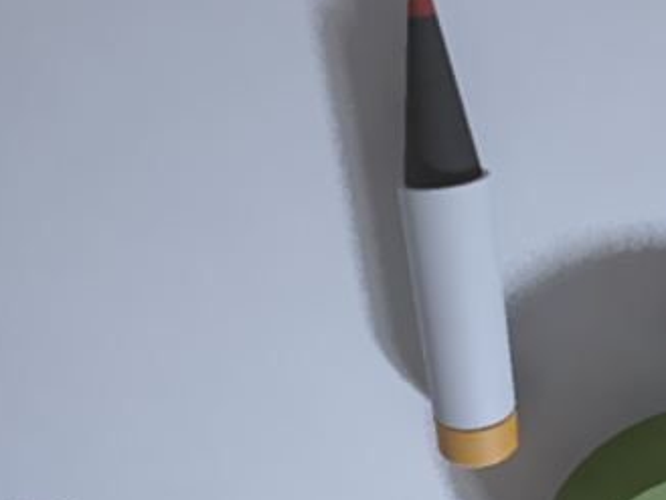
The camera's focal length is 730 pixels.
the marker at (452, 252) depth (from camera) (m):
0.140
the surface at (478, 369) depth (from camera) (m):
0.148
the surface at (581, 243) depth (from camera) (m):
0.154
the surface at (17, 167) depth (from camera) (m):
0.172
the surface at (383, 306) depth (from camera) (m):
0.167
